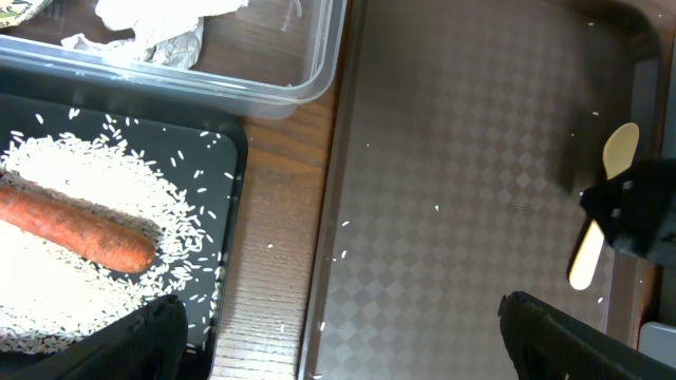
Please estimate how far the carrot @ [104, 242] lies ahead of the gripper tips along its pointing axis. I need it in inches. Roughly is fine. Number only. 4
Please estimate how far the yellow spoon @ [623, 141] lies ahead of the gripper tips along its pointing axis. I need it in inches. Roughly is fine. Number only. 9
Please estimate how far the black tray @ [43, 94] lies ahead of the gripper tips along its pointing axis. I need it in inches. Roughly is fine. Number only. 6
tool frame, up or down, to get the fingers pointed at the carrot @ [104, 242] down
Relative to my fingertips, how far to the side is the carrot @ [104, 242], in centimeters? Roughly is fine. left 15
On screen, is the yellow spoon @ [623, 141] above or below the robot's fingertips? Above
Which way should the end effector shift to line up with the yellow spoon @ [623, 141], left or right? right
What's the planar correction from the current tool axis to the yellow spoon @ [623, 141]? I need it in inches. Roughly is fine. right 10, down 1
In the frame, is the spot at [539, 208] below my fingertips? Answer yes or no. No
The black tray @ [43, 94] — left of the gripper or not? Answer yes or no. Yes
